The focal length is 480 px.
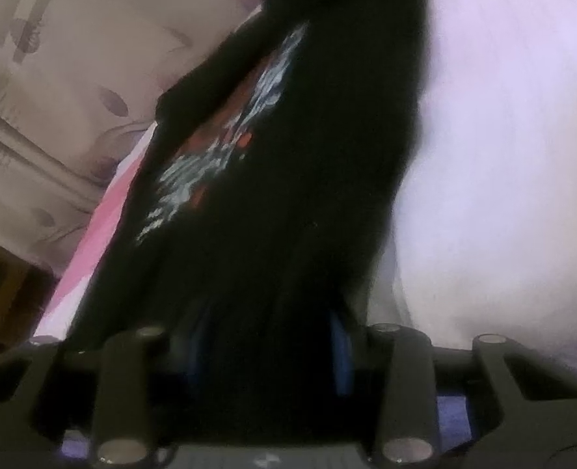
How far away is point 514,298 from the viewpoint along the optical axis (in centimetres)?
12.1

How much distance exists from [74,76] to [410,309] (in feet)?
3.02

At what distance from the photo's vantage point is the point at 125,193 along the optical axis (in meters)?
0.78

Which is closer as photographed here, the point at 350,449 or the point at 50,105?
the point at 350,449

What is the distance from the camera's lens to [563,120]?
0.13 meters

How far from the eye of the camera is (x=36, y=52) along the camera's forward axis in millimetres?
827

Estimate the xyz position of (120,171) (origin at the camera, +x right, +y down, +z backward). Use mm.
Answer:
(-361, -132, -994)

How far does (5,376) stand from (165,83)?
2.859 feet

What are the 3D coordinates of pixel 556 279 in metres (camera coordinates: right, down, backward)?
(0.069, 0.013, -0.112)

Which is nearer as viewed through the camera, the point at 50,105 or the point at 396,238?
the point at 396,238

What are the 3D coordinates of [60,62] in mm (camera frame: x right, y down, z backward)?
(-451, -336, -845)

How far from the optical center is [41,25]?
30.46 inches

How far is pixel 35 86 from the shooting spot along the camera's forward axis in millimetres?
878

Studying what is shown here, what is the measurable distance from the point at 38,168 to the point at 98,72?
0.29 m

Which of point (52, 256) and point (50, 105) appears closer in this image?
point (50, 105)

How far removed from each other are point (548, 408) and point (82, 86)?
100.0cm

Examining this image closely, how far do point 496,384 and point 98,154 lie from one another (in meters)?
1.06

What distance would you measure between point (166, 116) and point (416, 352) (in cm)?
63.1

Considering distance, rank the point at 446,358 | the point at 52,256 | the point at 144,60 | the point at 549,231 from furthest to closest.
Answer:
the point at 52,256 → the point at 144,60 → the point at 549,231 → the point at 446,358

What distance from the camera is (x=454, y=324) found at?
13.5 cm

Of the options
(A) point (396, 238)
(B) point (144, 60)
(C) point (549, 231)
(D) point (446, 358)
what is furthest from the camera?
(B) point (144, 60)

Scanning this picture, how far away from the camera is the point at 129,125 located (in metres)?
0.97

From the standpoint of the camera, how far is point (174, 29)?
2.452 feet
